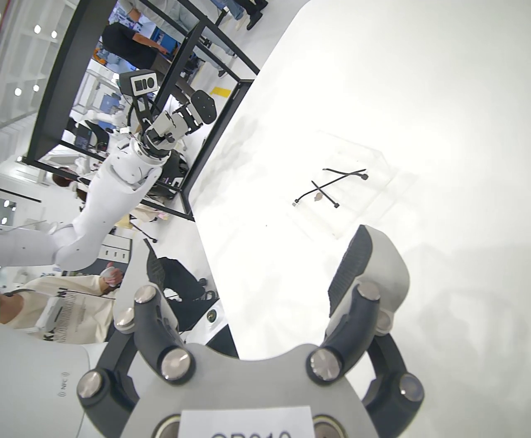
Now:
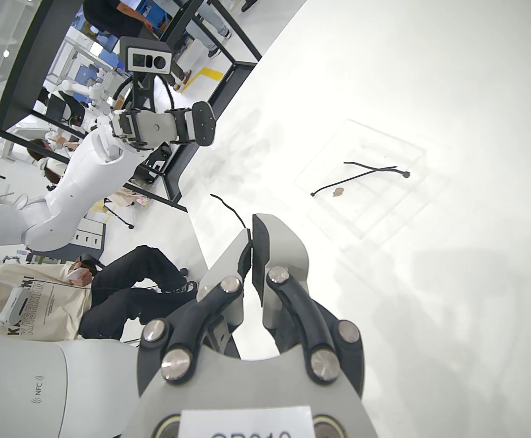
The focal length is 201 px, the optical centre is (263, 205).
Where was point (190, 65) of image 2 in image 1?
[203, 85]
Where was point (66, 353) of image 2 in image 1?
[90, 352]
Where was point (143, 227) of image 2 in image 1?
[165, 241]
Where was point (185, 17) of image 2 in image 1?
[190, 44]
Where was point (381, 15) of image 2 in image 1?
[356, 25]
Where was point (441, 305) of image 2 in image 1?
[408, 298]
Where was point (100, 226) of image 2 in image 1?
[127, 241]
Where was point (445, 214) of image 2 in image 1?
[411, 211]
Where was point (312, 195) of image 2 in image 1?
[296, 201]
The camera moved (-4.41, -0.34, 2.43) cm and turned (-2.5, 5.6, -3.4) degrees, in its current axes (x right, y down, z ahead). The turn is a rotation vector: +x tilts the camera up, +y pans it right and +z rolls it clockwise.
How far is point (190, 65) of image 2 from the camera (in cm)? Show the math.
Same point in image 1: (203, 85)
Lens distortion: small
Without the rotation = (203, 85) rotated by (2.5, -5.6, 3.4) degrees = (187, 64)
Disparity in x = 187 − 190 = -3 px, too small to triangulate
Depth by eye ≈ 223.2 cm
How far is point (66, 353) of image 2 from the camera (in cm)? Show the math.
Same point in image 1: (90, 352)
Lens distortion: too large to triangulate
Depth by eye ≈ 28.8 cm
